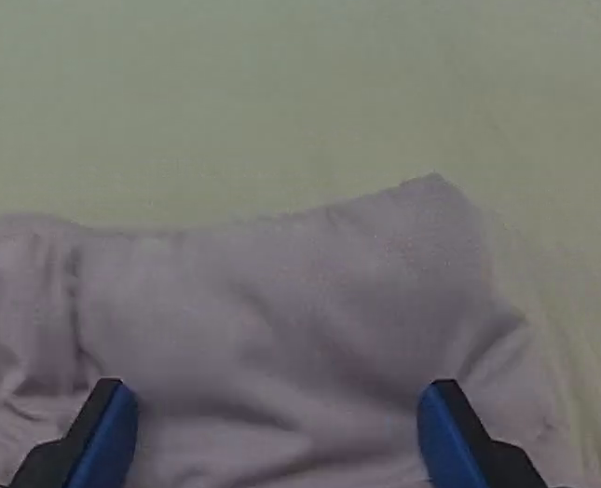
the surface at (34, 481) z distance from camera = 0.080 m.
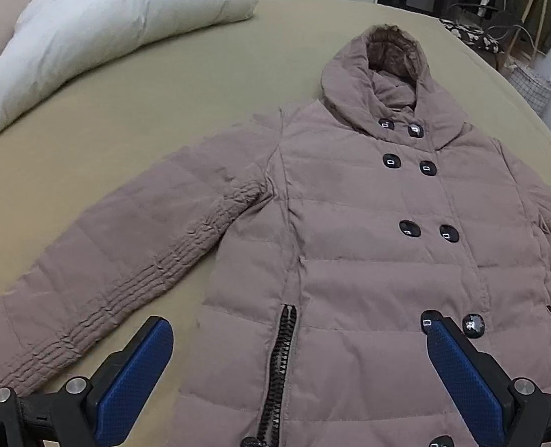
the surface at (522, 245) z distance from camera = 0.339 m.
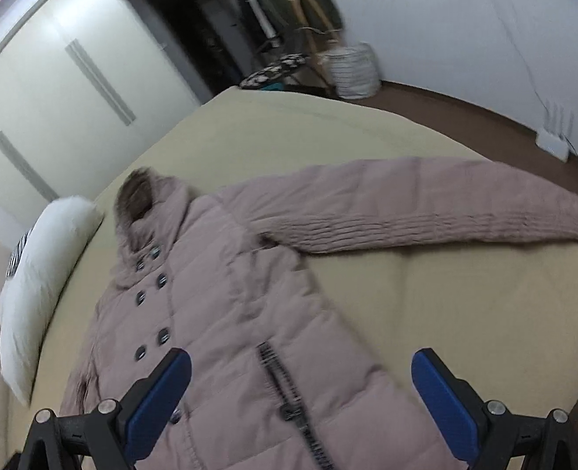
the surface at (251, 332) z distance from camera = 0.248 m.
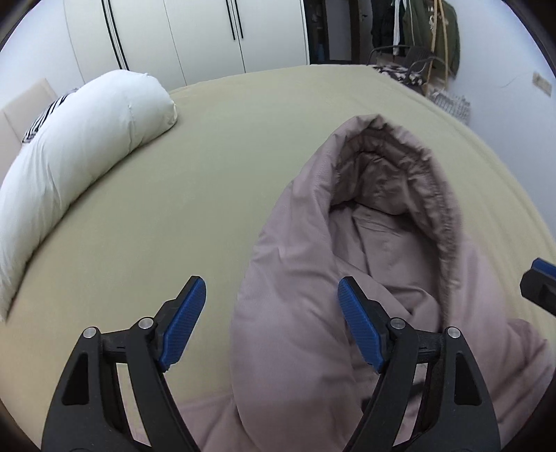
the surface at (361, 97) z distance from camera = 0.614 m.
